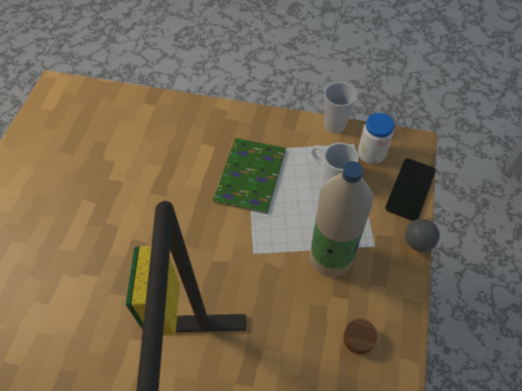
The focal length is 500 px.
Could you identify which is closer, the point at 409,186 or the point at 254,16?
the point at 409,186

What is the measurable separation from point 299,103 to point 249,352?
67.53 inches

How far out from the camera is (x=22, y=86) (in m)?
2.542

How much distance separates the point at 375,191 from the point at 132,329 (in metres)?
0.582

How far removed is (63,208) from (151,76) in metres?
1.614

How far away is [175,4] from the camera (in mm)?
2873

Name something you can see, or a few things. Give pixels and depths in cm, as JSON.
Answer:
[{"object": "ball", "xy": [422, 235], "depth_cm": 98.0}, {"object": "book", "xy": [249, 176], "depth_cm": 112.1}]

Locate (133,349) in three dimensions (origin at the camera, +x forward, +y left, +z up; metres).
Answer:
(0.930, 0.236, -0.284)

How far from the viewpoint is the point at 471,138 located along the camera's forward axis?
233.4cm

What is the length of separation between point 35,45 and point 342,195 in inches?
97.53

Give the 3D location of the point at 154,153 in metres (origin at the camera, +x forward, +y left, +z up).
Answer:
(1.171, 0.248, 0.098)

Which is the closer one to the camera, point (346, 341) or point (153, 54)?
point (346, 341)

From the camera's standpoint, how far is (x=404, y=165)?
1.134 m

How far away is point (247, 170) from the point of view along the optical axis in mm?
1130

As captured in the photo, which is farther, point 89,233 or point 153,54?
point 153,54

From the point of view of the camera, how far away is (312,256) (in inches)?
38.80

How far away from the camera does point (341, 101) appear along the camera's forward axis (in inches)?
46.24

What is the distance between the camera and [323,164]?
1079 mm
